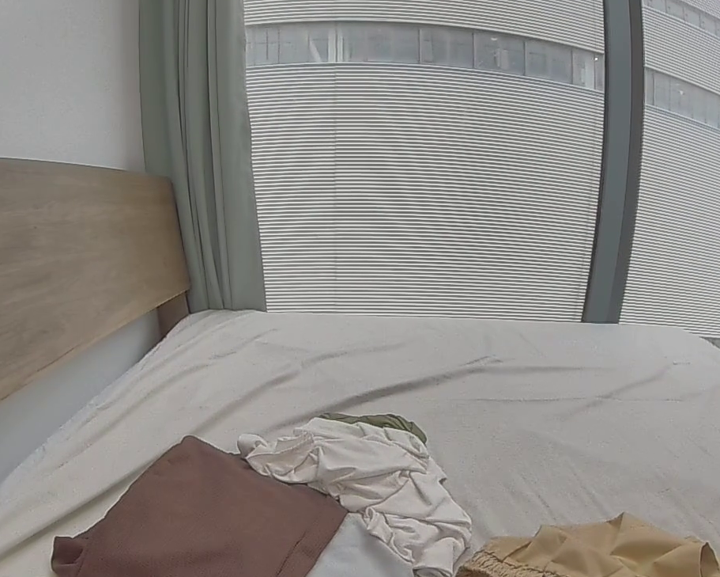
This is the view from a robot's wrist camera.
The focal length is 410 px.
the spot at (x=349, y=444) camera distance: 53 centimeters
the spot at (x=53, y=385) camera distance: 67 centimeters
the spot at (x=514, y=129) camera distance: 149 centimeters
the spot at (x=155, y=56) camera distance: 122 centimeters
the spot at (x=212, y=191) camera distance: 131 centimeters
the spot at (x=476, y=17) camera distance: 141 centimeters
